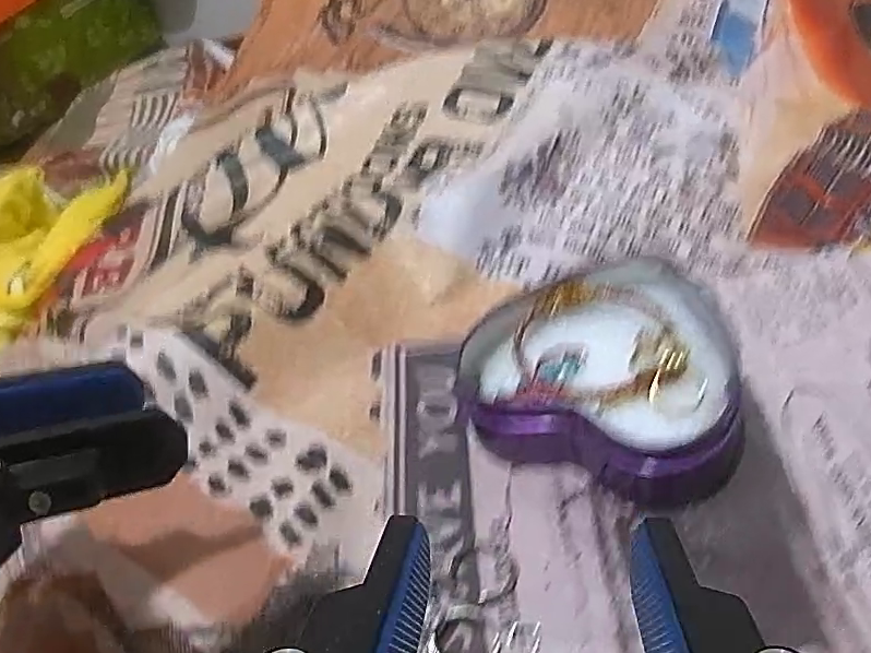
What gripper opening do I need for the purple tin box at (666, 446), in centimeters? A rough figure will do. 9 centimeters, roughly.
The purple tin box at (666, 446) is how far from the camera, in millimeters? It's roughly 204 millimeters from the lens.
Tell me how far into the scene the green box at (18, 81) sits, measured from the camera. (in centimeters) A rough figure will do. The green box at (18, 81) sits about 114 centimeters away.
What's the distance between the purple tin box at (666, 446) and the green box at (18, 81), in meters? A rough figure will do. Looks like 1.69 meters.
